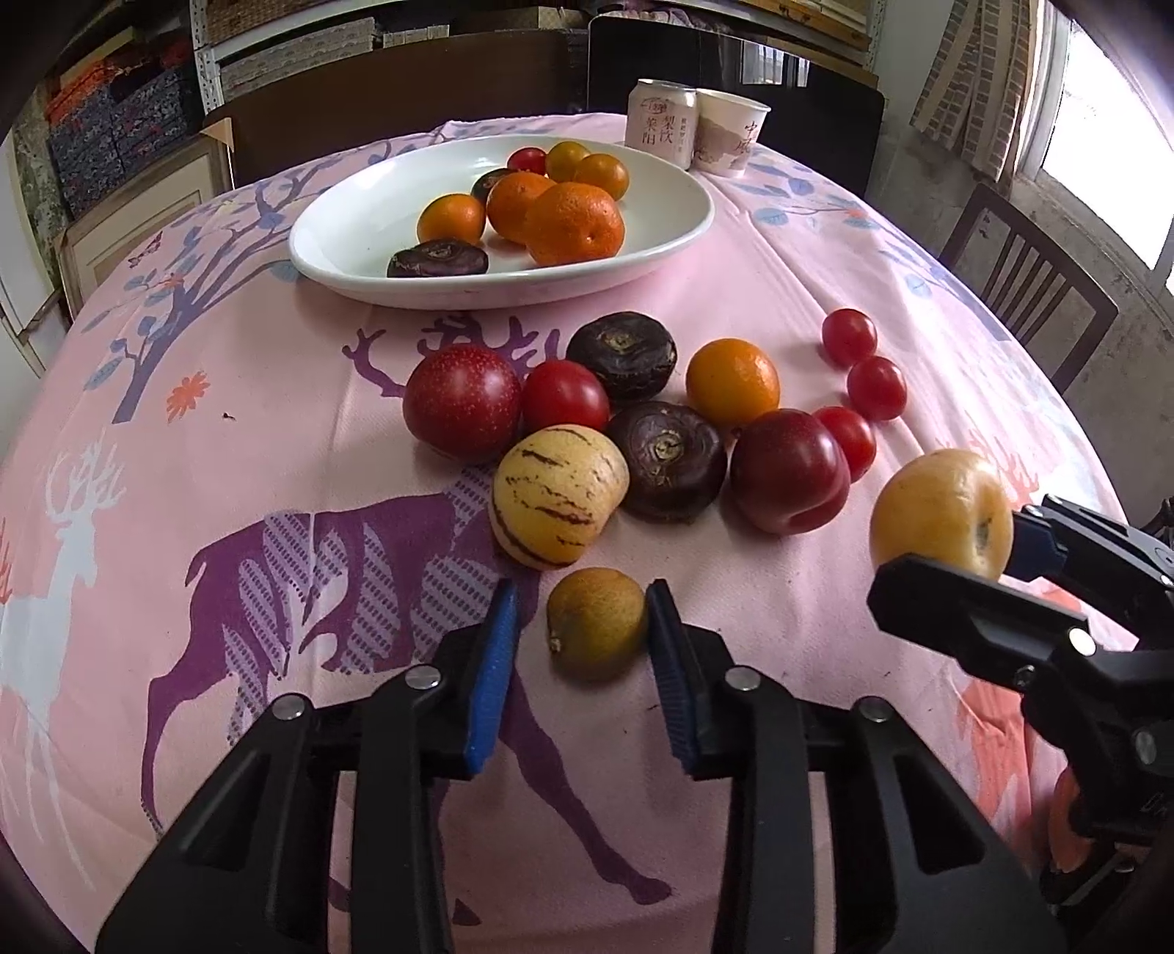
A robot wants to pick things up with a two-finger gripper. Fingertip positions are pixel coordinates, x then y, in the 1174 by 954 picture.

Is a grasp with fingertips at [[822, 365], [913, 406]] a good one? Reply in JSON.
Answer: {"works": true}

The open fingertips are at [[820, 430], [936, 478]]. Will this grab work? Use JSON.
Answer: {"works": false, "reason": "misses"}

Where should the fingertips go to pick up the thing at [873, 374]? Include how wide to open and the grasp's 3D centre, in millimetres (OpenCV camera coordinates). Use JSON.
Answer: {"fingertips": [[811, 375], [925, 419]], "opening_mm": 68, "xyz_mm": [136, -40, 176]}

